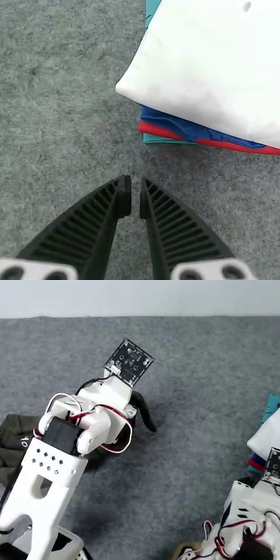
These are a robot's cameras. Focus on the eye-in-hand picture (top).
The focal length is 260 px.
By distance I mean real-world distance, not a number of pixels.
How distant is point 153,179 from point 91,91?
10.3 centimetres

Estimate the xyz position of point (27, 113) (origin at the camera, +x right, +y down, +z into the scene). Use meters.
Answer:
(-0.103, -0.024, 0.244)

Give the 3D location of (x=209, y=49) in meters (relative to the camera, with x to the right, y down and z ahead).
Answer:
(0.051, -0.067, 0.193)

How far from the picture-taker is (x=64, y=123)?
0.795 ft

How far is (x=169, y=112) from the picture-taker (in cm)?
19.1

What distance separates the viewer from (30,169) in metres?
0.226

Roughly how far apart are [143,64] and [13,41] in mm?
157

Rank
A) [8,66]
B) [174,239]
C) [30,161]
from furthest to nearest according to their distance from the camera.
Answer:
[8,66] > [30,161] > [174,239]

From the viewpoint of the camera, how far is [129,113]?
24.9cm

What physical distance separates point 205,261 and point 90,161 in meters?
0.165

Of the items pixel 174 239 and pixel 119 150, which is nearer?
pixel 174 239

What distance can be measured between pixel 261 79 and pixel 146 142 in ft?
0.349

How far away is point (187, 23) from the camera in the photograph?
0.207m

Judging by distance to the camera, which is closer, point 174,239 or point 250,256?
point 174,239

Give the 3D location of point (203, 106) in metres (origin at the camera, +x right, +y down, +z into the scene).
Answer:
(0.044, -0.023, 0.181)

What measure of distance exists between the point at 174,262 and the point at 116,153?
0.160 meters

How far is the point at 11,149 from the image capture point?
0.232 meters

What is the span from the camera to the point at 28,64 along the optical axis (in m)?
0.263

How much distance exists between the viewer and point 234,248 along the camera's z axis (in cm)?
21.0

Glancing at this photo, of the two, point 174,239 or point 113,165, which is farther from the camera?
point 113,165

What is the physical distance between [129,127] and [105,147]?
2.8cm

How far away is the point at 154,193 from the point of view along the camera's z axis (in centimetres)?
11.6

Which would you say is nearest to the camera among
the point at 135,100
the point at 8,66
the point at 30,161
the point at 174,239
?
the point at 174,239
